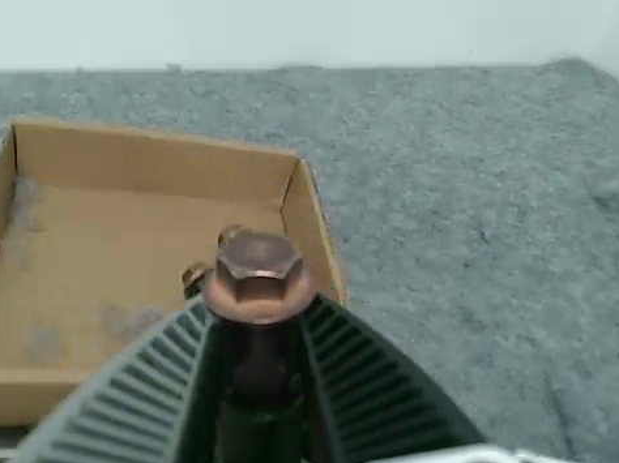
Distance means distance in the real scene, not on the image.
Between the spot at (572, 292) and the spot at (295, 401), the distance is 33.9 cm.
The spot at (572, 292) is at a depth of 41.2 cm.
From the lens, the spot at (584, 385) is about 35.5 cm away.
